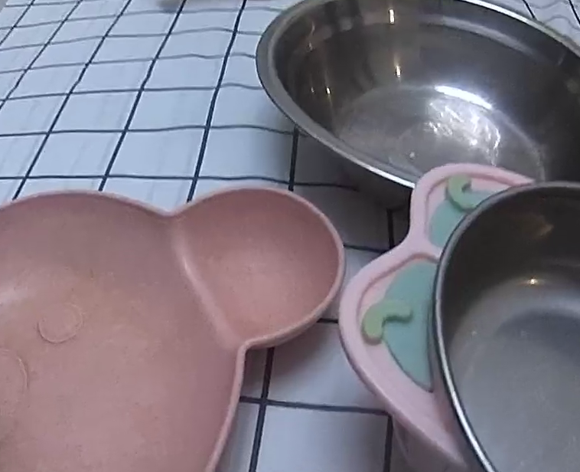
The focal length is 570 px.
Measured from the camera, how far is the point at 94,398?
0.196 m

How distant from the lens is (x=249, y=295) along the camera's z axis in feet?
0.688

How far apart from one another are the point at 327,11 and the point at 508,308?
19.1 centimetres

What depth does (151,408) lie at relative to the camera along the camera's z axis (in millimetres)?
192

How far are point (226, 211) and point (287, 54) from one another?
3.80 inches

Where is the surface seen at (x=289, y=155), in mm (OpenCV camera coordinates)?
(1, -42, 292)

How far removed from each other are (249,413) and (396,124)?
180 mm

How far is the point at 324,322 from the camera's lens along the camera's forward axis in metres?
0.224

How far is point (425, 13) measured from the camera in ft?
1.018

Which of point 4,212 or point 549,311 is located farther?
point 4,212

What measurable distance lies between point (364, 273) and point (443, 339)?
0.031 meters

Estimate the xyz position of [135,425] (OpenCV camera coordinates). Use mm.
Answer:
(-54, 67, 188)

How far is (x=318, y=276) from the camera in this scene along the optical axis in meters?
0.206

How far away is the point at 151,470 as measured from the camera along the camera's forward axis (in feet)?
0.570

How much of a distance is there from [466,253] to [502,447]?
0.062 m

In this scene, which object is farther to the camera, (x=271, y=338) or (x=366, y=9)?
(x=366, y=9)

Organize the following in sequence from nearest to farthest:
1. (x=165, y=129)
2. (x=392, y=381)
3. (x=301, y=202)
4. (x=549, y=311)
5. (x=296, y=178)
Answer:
(x=392, y=381) < (x=549, y=311) < (x=301, y=202) < (x=296, y=178) < (x=165, y=129)

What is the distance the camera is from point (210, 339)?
7.92 inches

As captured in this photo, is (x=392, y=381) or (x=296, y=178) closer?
(x=392, y=381)

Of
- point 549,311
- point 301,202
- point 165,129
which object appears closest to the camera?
point 549,311

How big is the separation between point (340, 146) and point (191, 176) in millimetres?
95

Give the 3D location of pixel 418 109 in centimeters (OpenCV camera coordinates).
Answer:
(7.4, -7.3, 31.3)

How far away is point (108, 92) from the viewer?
1.103 feet
